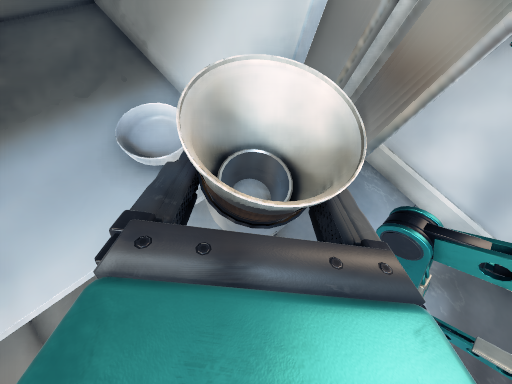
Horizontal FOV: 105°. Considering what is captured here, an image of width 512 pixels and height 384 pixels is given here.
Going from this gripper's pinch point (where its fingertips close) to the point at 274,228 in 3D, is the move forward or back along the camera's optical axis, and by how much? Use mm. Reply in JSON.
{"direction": "back", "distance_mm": 23}

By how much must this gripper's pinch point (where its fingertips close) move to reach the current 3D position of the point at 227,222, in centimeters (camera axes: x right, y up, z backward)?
(-2.0, -3.7, 2.2)

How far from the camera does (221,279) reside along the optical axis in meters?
0.05

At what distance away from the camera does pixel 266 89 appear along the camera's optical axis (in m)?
0.12

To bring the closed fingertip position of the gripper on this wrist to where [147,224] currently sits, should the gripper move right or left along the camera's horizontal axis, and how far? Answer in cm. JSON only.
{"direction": "left", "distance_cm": 3.6}

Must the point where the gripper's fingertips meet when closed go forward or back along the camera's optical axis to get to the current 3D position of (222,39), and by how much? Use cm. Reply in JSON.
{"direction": "forward", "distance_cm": 3.6}

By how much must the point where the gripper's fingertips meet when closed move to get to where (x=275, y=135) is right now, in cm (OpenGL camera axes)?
(1.4, 2.8, -0.2)

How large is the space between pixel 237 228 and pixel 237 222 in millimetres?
14

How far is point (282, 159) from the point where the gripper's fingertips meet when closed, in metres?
0.03

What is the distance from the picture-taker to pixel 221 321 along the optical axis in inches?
1.77

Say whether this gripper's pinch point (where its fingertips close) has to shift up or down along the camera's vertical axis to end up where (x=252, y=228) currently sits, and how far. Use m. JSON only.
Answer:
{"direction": "down", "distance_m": 0.039}

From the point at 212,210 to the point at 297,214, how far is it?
5.7 cm

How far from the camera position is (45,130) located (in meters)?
0.28

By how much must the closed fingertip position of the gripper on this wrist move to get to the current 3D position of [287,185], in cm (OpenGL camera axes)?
(2.5, -1.1, -0.7)

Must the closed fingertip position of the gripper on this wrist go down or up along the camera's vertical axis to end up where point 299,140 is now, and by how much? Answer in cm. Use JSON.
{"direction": "up", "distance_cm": 2.1}

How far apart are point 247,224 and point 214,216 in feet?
0.13

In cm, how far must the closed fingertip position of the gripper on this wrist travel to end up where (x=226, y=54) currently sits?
13.3

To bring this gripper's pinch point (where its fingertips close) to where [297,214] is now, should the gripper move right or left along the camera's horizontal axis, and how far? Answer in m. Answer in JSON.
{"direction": "right", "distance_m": 0.026}

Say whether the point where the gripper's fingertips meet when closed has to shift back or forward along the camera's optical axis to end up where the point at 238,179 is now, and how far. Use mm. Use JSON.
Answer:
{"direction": "forward", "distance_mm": 36}

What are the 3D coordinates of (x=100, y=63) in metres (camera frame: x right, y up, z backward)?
(-0.275, 0.227, -0.347)
